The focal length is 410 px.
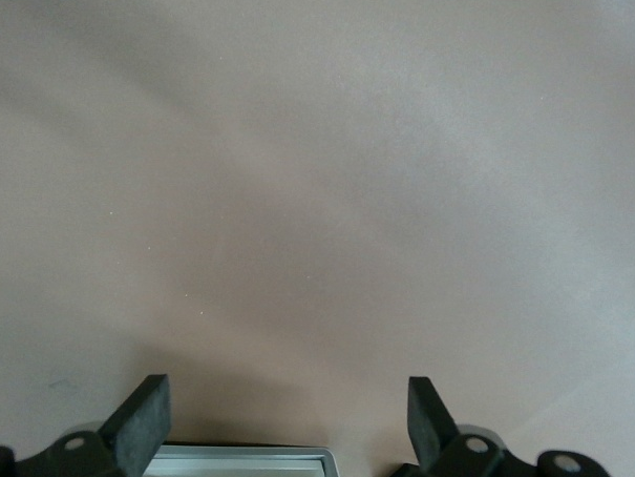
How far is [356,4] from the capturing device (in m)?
0.279

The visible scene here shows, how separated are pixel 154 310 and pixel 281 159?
0.191 metres

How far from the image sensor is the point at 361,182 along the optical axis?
1.148 feet

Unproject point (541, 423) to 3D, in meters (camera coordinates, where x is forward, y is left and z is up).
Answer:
(0.611, -0.340, -0.282)

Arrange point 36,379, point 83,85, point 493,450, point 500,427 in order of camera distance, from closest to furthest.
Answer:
point 493,450, point 83,85, point 36,379, point 500,427

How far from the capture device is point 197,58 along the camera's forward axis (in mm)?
280

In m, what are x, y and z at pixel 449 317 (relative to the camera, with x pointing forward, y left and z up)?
(0.456, -0.149, -0.089)

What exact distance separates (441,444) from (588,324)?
19.50 inches

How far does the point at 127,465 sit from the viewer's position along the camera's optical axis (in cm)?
12.0

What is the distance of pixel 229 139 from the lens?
0.312 metres

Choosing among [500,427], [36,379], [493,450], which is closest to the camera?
[493,450]

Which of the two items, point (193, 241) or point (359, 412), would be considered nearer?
point (193, 241)

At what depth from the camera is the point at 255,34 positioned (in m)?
0.278

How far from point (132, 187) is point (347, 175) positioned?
17.4cm

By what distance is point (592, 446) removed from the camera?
67.6 centimetres

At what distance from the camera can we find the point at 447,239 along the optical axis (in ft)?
1.302

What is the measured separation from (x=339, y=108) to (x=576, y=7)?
19.0 cm

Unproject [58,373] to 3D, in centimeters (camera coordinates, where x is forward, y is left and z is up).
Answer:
(40.5, 26.3, -13.7)

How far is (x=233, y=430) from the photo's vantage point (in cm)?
50.0

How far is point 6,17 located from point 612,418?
34.36 inches

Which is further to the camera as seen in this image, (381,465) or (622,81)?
(381,465)

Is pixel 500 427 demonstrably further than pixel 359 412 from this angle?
Yes

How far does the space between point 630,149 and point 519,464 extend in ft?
1.276
